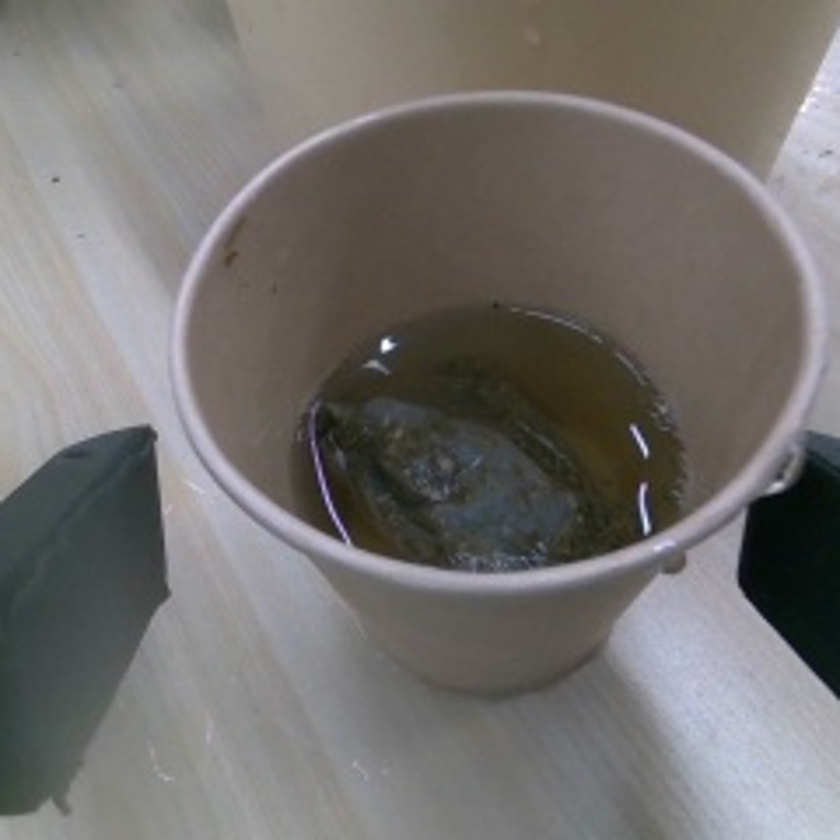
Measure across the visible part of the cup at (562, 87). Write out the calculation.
Physical size ~ 12.4 cm
Opposite edges: (260, 87), (810, 87)
Size in the image = 810 - 260 = 550 px
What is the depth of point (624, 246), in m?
0.10
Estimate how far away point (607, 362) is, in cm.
11.0
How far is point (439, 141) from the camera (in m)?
0.10
